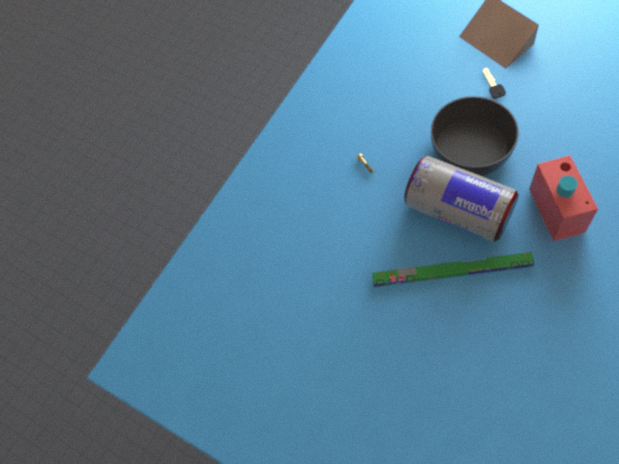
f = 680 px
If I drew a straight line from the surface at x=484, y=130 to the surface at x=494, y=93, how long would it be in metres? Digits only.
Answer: 0.064
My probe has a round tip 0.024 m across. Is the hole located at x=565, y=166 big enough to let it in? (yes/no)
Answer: No
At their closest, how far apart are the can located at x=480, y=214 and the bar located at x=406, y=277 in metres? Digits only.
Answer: 0.017
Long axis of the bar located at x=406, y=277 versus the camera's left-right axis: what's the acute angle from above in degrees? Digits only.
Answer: 5
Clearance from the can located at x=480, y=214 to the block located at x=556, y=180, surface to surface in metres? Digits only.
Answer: 0.029
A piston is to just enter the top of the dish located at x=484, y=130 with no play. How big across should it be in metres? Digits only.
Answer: 0.104
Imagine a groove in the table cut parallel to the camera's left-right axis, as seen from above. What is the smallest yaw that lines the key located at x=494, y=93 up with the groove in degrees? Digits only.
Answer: 74
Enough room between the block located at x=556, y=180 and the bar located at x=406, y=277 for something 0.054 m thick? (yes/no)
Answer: No
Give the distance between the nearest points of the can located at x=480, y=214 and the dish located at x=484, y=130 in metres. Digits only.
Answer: 0.007
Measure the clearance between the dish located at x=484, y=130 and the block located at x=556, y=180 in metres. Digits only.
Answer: 0.038
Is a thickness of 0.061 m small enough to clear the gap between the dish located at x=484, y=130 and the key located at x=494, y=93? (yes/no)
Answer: No
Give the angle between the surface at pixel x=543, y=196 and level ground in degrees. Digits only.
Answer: 90
